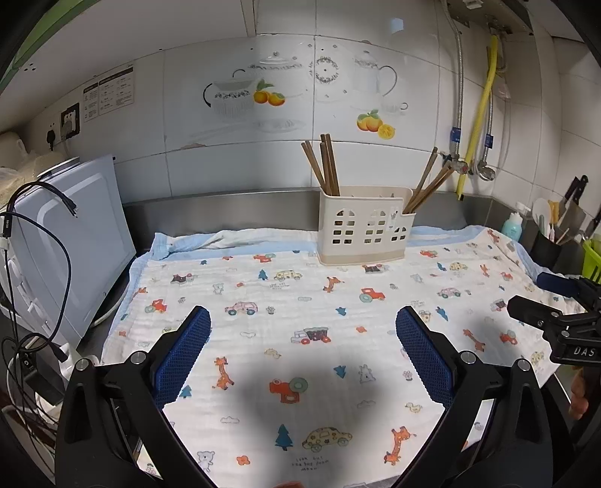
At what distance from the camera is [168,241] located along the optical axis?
18.69 inches

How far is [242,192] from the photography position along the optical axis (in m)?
0.484

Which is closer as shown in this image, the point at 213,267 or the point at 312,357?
the point at 312,357

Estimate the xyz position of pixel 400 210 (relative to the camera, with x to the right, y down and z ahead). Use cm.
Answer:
(18.4, -6.1, 40.7)

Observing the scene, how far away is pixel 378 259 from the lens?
0.459m

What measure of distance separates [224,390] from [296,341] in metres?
0.119

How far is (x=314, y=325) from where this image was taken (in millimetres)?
322

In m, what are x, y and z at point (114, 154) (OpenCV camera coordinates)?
(-0.455, -0.213, 0.388)

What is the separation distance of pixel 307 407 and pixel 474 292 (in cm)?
38.5

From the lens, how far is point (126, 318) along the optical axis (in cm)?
28.5

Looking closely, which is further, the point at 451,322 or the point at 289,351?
the point at 451,322

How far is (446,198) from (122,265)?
32.88 inches

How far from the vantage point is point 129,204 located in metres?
0.446

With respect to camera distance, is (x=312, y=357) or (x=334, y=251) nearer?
(x=312, y=357)

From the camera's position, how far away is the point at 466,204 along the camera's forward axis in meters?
0.582

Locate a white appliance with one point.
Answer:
(71, 240)

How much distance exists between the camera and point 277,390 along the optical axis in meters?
0.229

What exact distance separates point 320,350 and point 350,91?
49.9 centimetres
